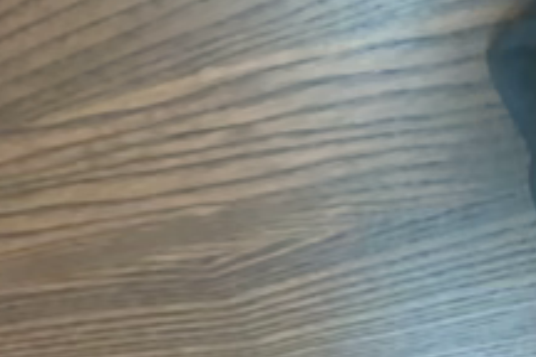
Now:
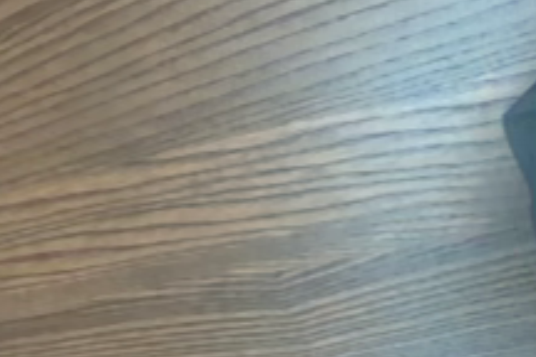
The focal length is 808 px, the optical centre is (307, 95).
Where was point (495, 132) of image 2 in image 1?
[476, 72]
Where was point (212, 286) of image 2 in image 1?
[131, 276]
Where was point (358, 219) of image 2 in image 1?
[303, 190]
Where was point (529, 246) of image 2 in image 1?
[529, 217]
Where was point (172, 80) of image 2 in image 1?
[42, 23]
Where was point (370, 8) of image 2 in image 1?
out of view
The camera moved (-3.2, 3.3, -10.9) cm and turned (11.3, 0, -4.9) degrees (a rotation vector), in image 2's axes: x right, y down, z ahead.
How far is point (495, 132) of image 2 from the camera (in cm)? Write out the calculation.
In image 1: (476, 72)
Lens distortion: small
Corrected for the turn = (476, 72) rotated by (-11.3, 0, 4.9) degrees = (473, 247)
Disparity in y = 247 - 132 = 115 px
Pixels from centre = 247 - 95 = 152 px
Depth = (focal length * move down - pixels from centre * move ahead) / disparity = (808 * 3.3 - 152 * (-10.9)) / 115 = (2666.4 - (-1656.8)) / 115 = 4323.2 / 115 = 37.6 cm
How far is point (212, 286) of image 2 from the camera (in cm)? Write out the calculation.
In image 1: (131, 276)
Lens distortion: small
Corrected for the turn = (131, 276) rotated by (-11.3, 0, 4.9) degrees = (97, 436)
Disparity in y = 436 - 286 = 150 px
Pixels from centre = 436 - 95 = 341 px
Depth = (focal length * move down - pixels from centre * move ahead) / disparity = (808 * 3.3 - 341 * (-10.9)) / 150 = (2666.4 - (-3716.9)) / 150 = 6383.3 / 150 = 42.6 cm
